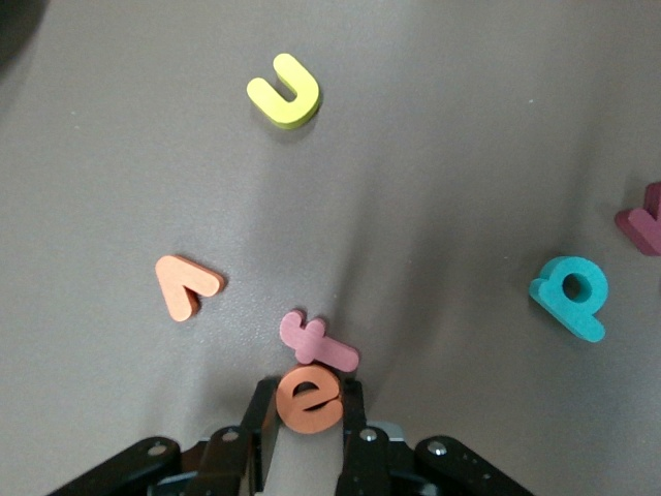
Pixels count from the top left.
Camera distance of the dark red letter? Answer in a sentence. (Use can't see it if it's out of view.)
The dark red letter sits about 15.5 centimetres away.
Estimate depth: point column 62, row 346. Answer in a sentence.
It's 15.8 centimetres away.
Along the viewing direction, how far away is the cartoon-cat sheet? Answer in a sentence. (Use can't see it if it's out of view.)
can't see it
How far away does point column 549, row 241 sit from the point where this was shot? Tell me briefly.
About 16.1 centimetres.
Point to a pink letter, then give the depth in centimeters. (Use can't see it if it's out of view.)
column 321, row 343, 15.3 centimetres
